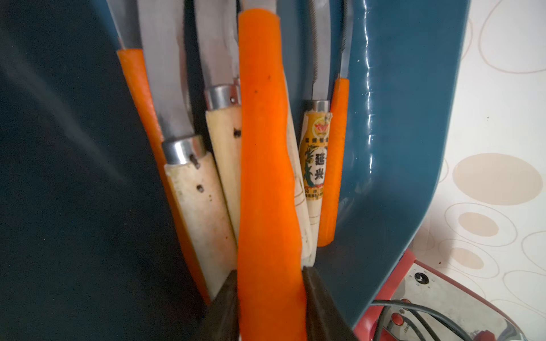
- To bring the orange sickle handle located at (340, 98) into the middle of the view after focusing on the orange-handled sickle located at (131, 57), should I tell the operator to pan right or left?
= right
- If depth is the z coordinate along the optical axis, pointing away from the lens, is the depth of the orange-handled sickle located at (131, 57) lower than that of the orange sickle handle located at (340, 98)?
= yes
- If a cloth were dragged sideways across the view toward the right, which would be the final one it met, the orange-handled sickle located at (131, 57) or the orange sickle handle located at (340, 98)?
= the orange sickle handle
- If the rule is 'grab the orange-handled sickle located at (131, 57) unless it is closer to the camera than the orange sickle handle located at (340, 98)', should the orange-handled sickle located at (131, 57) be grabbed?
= no
